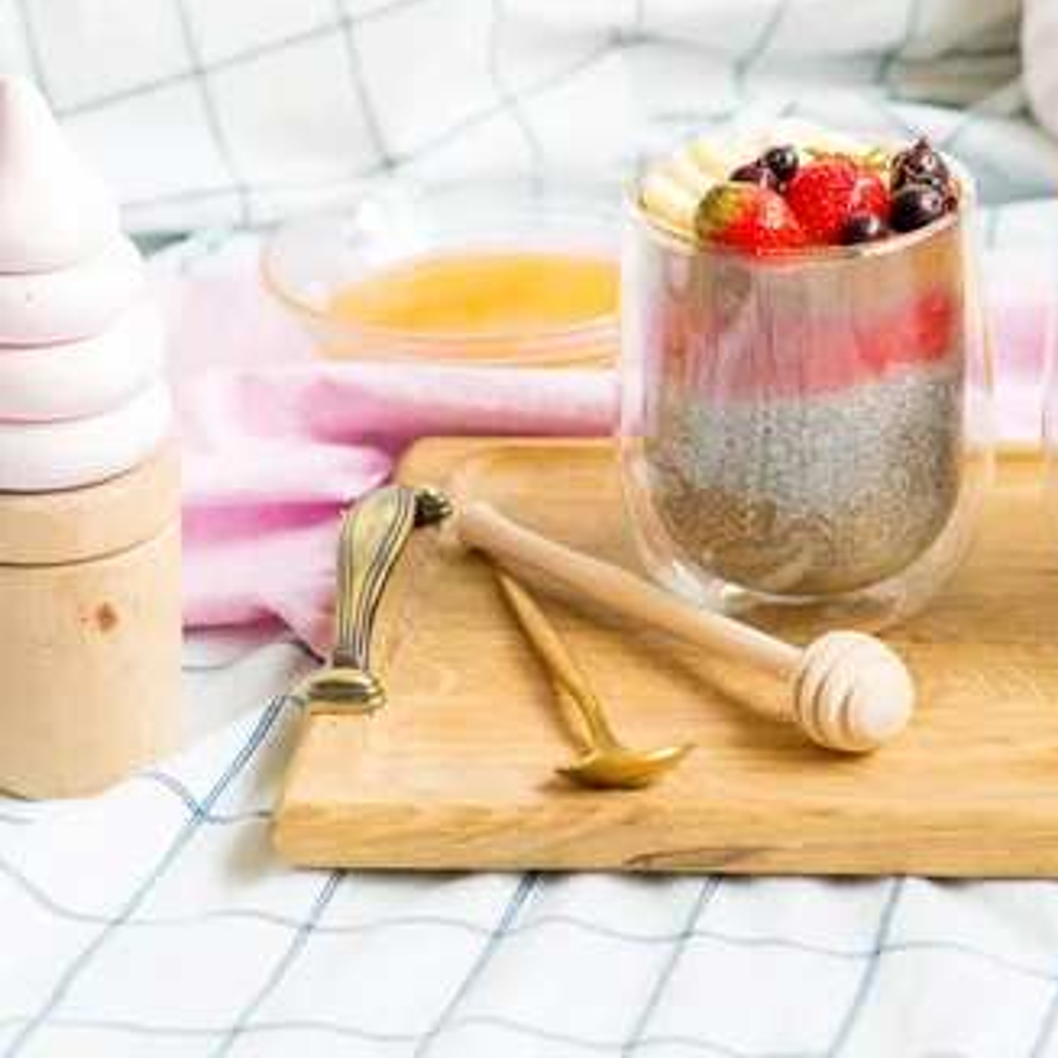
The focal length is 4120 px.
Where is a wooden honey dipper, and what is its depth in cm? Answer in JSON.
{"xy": [816, 677], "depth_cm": 87.1}
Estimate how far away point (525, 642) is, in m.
0.92
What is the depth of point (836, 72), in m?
1.27
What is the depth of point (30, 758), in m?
0.89
